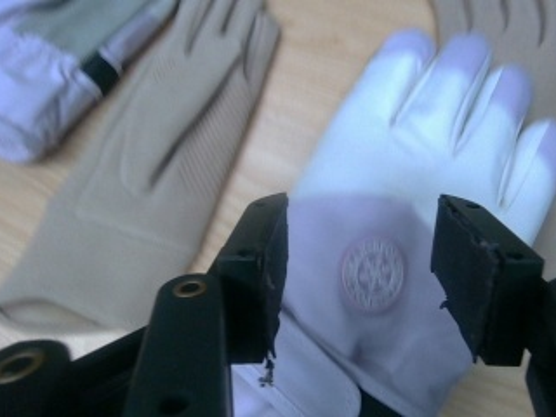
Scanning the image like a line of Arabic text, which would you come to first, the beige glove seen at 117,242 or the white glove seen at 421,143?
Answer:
The white glove
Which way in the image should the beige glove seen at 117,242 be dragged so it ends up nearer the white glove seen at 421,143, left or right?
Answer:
Right
